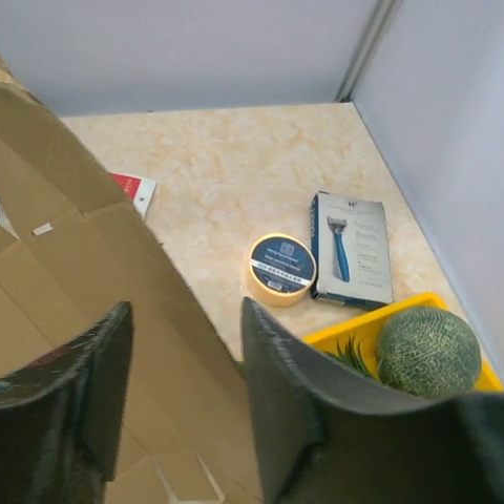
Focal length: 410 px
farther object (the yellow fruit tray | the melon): the yellow fruit tray
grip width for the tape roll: 10.2 cm
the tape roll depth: 60.8 cm
